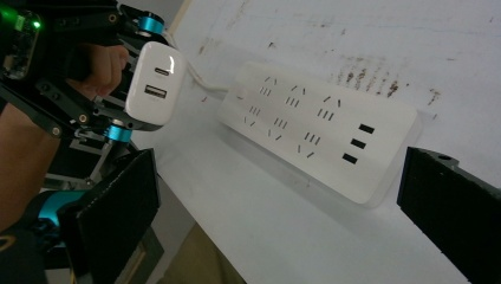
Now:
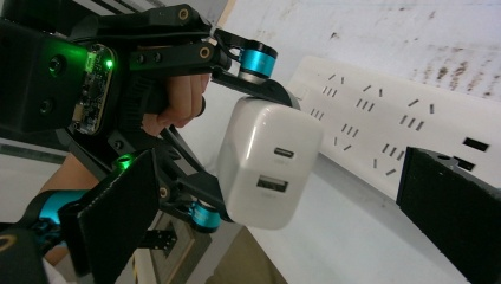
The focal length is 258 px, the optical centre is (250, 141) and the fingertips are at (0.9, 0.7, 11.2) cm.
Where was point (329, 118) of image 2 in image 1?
[264, 114]
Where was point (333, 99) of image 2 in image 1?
[268, 98]
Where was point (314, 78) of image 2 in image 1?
[253, 80]
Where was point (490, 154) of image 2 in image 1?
[375, 135]
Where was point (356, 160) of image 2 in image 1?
[285, 147]
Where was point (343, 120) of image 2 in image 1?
[275, 114]
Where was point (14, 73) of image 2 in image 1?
out of view
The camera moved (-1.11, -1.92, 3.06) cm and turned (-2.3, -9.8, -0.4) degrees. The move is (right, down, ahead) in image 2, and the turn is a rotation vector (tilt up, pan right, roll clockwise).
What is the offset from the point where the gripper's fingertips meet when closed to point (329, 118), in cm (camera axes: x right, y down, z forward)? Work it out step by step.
In image 1: (264, 114)
Lens distortion: small
Corrected for the turn = (264, 114) rotated by (2.3, 9.8, 0.4) degrees = (310, 103)
Shift in x = 310 − 329 = -19 px
Pixels from centre = 310 − 250 = 60 px
Depth = (focal length × move right − pixels from centre × move ahead) / shift = (258 × (-1.11) − 60 × 3.06) / (-19) = (-286.38 − 183.6) / (-19) = -469.98 / (-19) = 24.7 cm
Right of the camera = (x − centre x) × depth / focal length = (329 − 250) × 24.7 / 258 = 7.6 cm
Down from the camera = (y − centre y) × depth / focal length = (118 − 141) × 24.7 / 258 = -2.2 cm
From the fingertips = (right, down, depth) − fingertips = (7.6, -2.2, 24.7) − (0.9, 0.7, 11.2) = (6.7, -2.9, 13.5) cm
Between the fingers? no
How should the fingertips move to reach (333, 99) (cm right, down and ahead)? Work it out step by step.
In image 1: (268, 98)
Lens distortion: small
Corrected for the turn = (268, 98) rotated by (2.3, 9.8, 0.4) degrees = (314, 86)
Shift in x = 314 − 333 = -19 px
Pixels from centre = 314 − 250 = 64 px
Depth = (focal length × move right − pixels from centre × move ahead) / shift = (258 × (-1.11) − 64 × 3.06) / (-19) = (-286.38 − 195.84) / (-19) = -482.22 / (-19) = 25.4 cm
Right of the camera = (x − centre x) × depth / focal length = (333 − 250) × 25.4 / 258 = 8.2 cm
Down from the camera = (y − centre y) × depth / focal length = (99 − 141) × 25.4 / 258 = -4.1 cm
From the fingertips = (right, down, depth) − fingertips = (8.2, -4.1, 25.4) − (0.9, 0.7, 11.2) = (7.3, -4.8, 14.2) cm
Between the fingers? no
